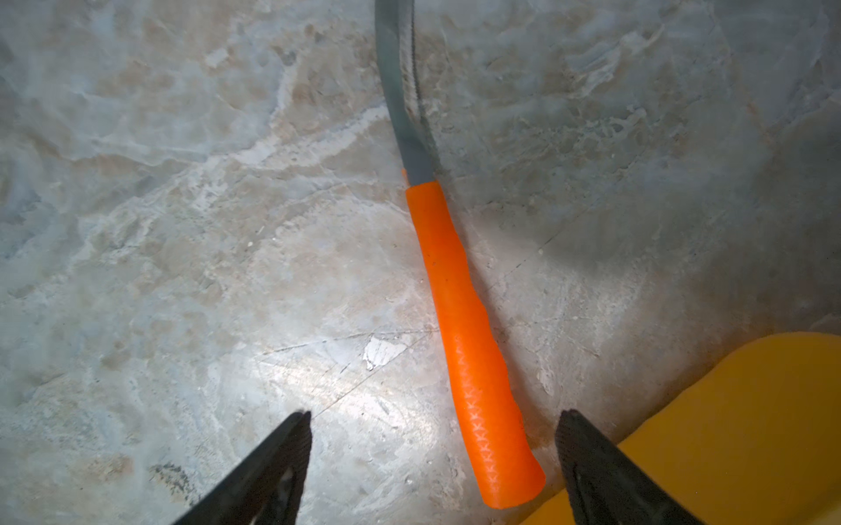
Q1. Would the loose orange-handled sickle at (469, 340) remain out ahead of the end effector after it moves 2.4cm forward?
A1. Yes.

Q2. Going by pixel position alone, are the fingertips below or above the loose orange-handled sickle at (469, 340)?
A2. Below.

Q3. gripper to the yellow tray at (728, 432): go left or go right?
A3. Right.

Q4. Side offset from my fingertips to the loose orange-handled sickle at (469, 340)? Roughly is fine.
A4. 2cm to the right.

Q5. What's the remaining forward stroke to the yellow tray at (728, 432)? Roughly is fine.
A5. 1cm.

